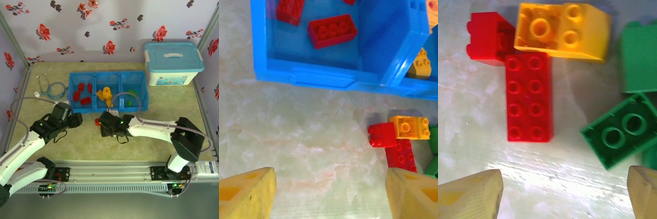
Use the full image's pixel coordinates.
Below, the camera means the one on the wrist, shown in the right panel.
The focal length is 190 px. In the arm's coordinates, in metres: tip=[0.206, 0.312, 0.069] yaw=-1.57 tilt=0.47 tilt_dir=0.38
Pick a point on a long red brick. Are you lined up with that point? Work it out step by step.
Long red brick: pixel (528, 96)
Spot straight below the gripper: (577, 148)
Offset right in the image ≈ -0.031 m
Offset up in the image ≈ 0.041 m
Image right, in the arm's axes = (cos(yaw), sin(yaw)) = (cos(-1.57), sin(-1.57)) = (0.001, -1.000)
Image up, in the arm's axes = (-sin(yaw), cos(yaw)) = (1.000, 0.001)
Move = offset right × image right + offset up × image up = -0.031 × (0.001, -1.000) + 0.041 × (1.000, 0.001) = (0.041, 0.031) m
New position = tip + move = (0.206, 0.312) + (0.041, 0.031) = (0.247, 0.343) m
Length of the move = √(0.041² + 0.031²) = 0.051 m
Lined up (within 0.02 m)? 0.051 ≥ 0.02, so no
